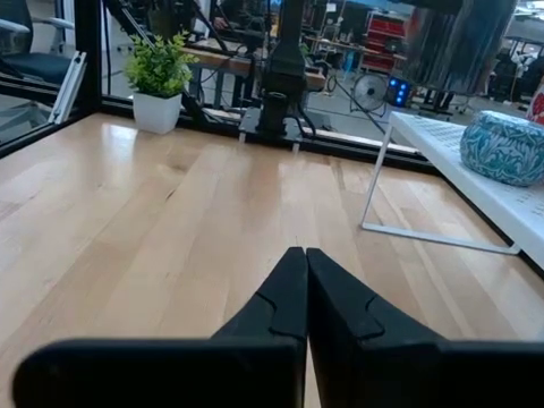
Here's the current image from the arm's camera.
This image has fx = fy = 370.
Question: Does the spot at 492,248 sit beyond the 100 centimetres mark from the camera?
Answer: No.

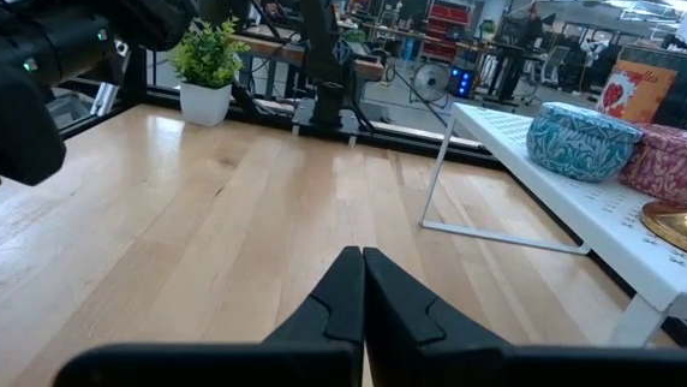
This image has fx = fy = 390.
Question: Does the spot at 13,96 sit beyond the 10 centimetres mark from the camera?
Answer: Yes.

